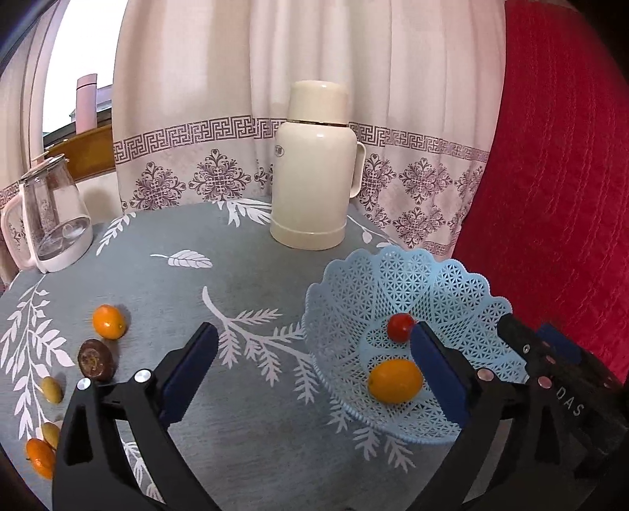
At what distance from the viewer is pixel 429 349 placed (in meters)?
0.09

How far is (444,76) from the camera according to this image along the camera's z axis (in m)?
0.49

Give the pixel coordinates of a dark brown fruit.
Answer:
(95,360)

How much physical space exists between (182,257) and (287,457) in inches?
11.22

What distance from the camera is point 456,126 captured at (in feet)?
2.06

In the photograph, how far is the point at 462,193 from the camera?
2.521ft

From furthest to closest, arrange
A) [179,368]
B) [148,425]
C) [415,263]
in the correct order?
[415,263]
[179,368]
[148,425]

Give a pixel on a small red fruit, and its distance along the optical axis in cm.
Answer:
[399,326], 21.6 cm

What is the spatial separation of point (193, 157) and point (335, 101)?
0.35 meters

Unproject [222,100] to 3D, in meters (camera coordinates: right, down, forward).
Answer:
(-0.189, -0.332, 0.405)

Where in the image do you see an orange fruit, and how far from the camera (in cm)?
[395, 380], 15.5 cm

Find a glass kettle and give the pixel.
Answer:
(47,220)

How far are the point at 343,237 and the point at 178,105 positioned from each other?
17.56 inches

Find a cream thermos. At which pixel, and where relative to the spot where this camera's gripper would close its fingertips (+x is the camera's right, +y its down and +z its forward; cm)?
(315, 165), offset (0.4, -15.7, 17.5)

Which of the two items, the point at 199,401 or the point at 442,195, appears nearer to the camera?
the point at 199,401

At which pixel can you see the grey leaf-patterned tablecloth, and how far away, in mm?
(244, 283), 281 mm

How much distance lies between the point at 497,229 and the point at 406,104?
0.62 metres

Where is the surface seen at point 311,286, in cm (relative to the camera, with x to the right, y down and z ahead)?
(-0.1, 2.4, 20.3)

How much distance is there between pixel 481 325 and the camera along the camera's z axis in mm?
209

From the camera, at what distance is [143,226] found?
1.229ft

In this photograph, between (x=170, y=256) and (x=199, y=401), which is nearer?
(x=199, y=401)

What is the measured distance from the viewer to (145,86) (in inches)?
12.44

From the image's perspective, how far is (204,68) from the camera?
356 mm
